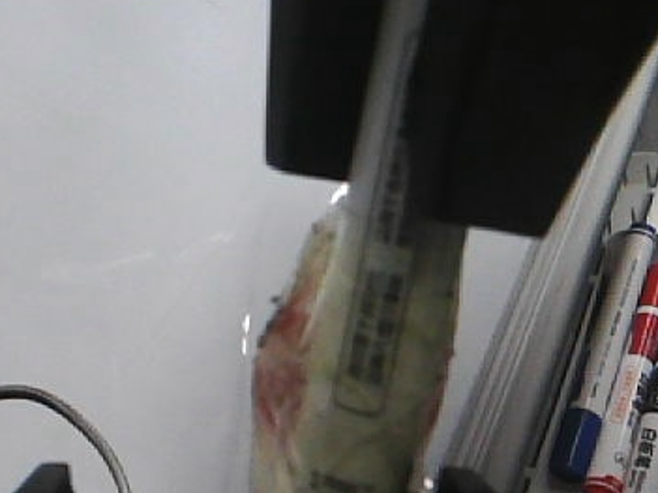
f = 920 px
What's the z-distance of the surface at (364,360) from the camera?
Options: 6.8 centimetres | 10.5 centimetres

10.5 centimetres

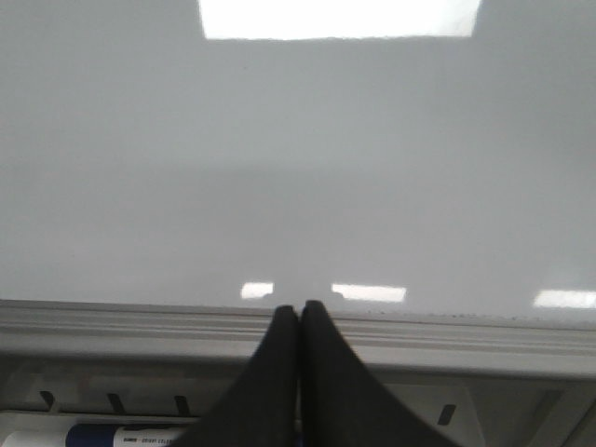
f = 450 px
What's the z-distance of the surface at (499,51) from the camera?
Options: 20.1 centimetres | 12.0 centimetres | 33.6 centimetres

20.1 centimetres

